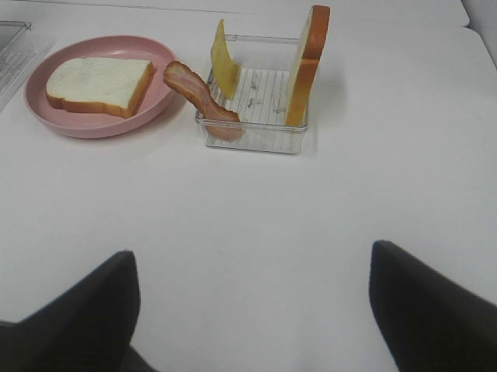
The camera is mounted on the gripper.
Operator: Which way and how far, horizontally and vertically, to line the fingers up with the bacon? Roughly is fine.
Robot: left by 7 centimeters / up by 1 centimeter
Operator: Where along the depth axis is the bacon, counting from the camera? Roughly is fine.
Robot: 45 centimeters
